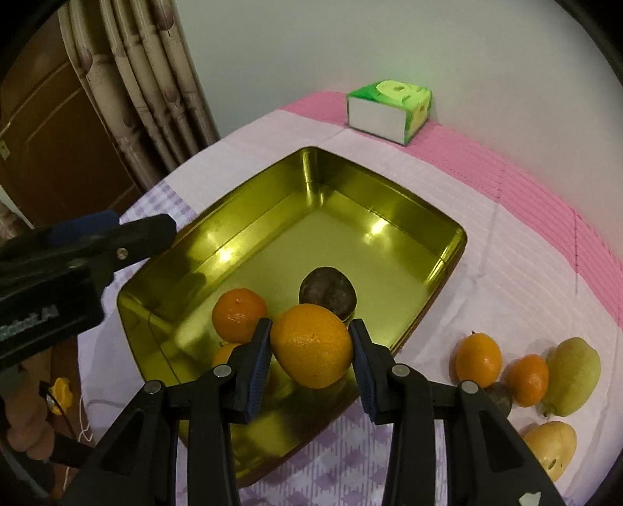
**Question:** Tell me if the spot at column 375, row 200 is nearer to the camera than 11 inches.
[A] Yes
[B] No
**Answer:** A

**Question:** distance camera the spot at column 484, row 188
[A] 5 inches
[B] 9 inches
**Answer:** B

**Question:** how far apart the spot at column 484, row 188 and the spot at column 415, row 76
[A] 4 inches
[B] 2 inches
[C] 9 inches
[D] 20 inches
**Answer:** C

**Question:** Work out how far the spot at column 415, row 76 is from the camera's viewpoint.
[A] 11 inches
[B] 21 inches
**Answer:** A

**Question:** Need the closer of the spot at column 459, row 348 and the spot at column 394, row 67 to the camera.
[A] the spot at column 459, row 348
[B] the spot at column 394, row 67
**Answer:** A

